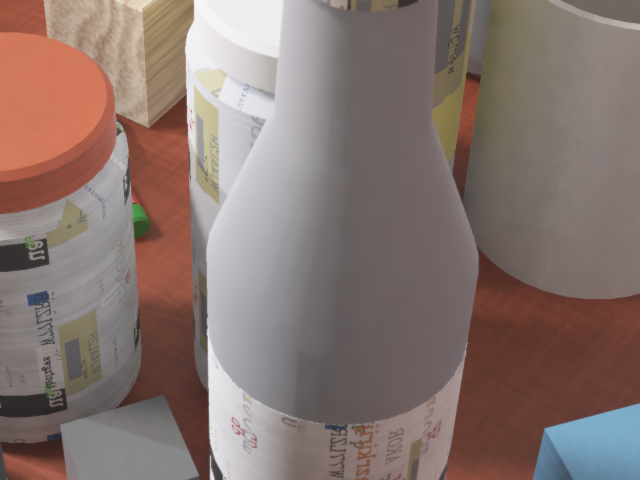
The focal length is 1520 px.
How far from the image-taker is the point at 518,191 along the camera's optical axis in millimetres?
499

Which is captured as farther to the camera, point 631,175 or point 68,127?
point 631,175

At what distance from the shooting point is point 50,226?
40.1 centimetres

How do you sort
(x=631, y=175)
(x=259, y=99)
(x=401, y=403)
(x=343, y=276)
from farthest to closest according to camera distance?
(x=631, y=175)
(x=259, y=99)
(x=401, y=403)
(x=343, y=276)

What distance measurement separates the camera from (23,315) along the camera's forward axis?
0.419 metres

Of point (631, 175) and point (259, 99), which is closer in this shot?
point (259, 99)

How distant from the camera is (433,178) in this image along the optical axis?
0.307 m

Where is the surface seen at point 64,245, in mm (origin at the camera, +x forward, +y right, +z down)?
(407, -68, 1)

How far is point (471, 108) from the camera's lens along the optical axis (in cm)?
58.8

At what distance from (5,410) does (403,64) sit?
214mm

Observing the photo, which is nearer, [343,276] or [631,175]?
[343,276]

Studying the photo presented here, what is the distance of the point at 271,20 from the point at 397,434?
0.357ft

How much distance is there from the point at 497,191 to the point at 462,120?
8.0 centimetres

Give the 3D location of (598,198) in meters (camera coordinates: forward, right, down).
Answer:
(0.485, 0.089, -0.013)

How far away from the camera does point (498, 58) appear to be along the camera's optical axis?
18.96 inches

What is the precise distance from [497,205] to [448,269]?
0.199 m

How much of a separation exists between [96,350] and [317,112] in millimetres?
177

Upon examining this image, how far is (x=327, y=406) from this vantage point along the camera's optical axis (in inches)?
12.80

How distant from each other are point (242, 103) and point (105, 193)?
0.174ft

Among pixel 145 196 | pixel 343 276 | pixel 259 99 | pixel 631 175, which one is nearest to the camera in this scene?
pixel 343 276

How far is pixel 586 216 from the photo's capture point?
0.491 m

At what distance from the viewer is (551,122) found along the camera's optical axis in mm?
472

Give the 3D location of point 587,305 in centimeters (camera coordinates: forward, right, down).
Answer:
(51.6, 9.1, 2.2)
